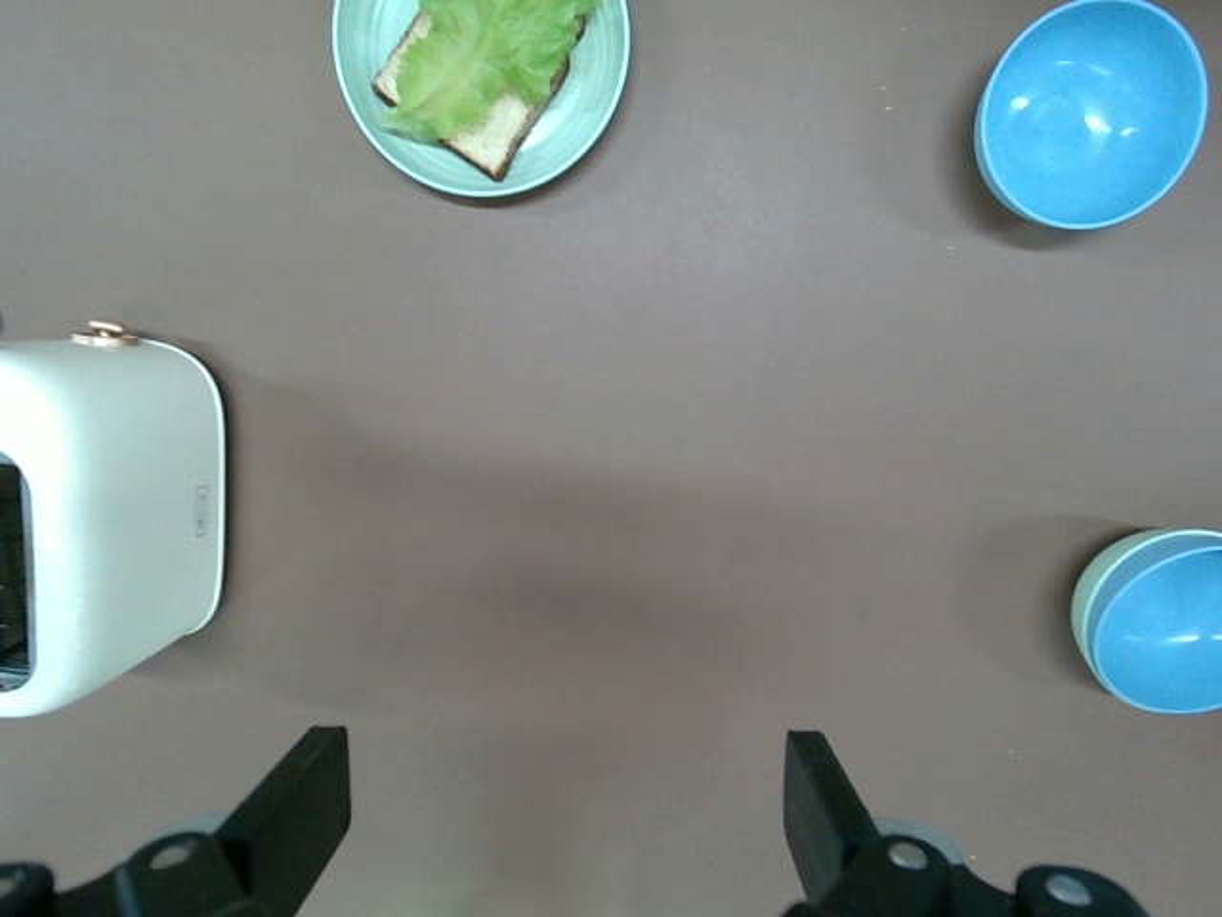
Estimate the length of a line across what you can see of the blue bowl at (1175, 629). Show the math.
True size: about 12.6 cm
Opposite edges: (1145, 532), (1145, 711)
Apparent size = 711 - 532 = 179 px
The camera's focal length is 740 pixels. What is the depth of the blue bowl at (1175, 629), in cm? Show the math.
Depth = focal length * true size / apparent size = 740 * 12.6 / 179 = 52.1 cm
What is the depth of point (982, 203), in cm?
51.5
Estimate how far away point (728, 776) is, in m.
0.608
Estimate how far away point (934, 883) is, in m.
0.099
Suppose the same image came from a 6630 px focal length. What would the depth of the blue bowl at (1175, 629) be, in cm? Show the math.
Depth = focal length * true size / apparent size = 6630 * 12.6 / 179 = 466.7 cm
